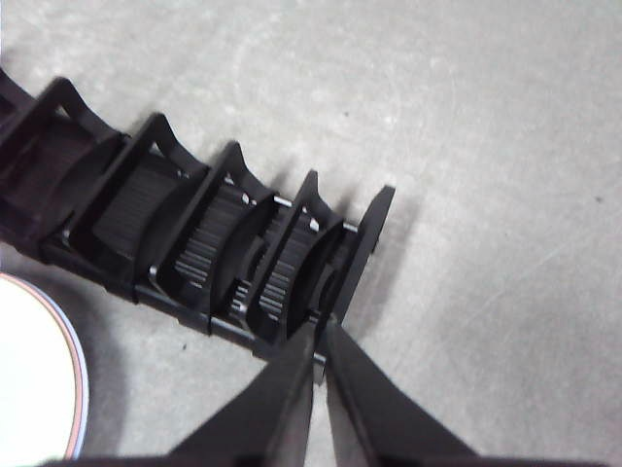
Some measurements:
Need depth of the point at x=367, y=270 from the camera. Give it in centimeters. Estimated at 33.2 centimeters.
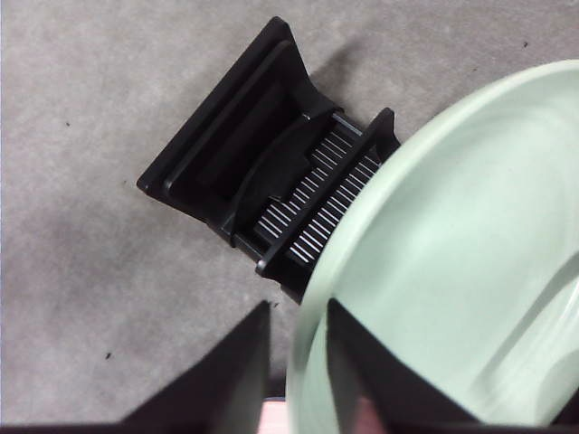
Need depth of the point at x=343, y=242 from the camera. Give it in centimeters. Estimated at 10.6 centimeters.
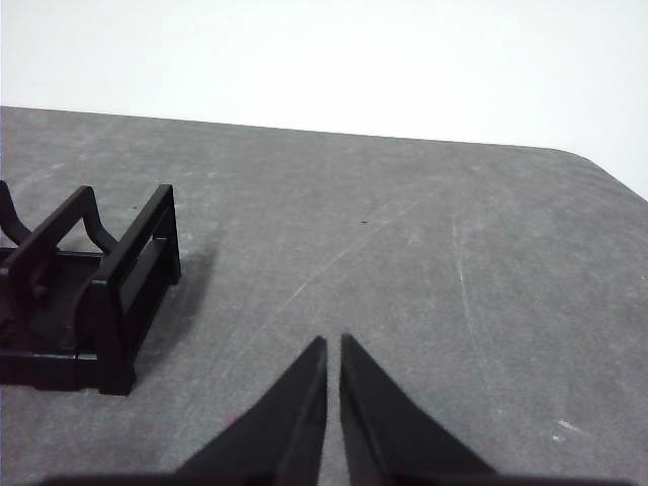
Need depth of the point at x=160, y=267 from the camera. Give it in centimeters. Estimated at 31.9 centimeters.
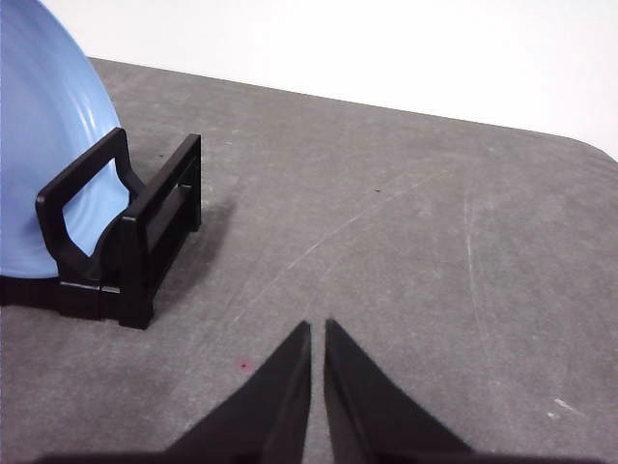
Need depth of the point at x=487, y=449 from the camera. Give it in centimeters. Estimated at 23.0 centimeters.
